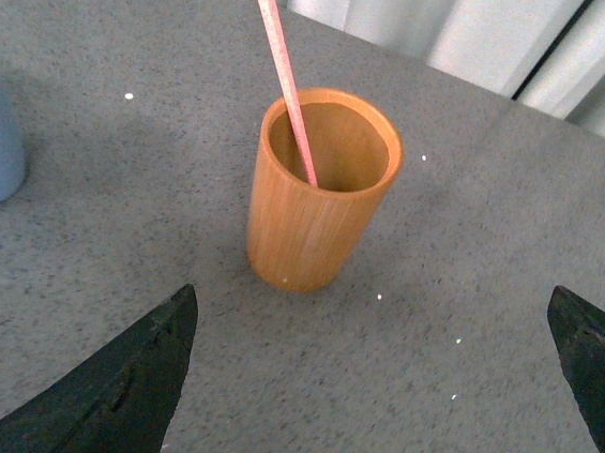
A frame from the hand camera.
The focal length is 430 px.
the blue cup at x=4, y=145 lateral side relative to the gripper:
left
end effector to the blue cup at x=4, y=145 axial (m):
0.180
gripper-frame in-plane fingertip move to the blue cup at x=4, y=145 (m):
0.221 left and 0.036 down
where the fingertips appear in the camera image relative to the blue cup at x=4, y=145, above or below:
below
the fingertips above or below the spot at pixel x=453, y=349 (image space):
above
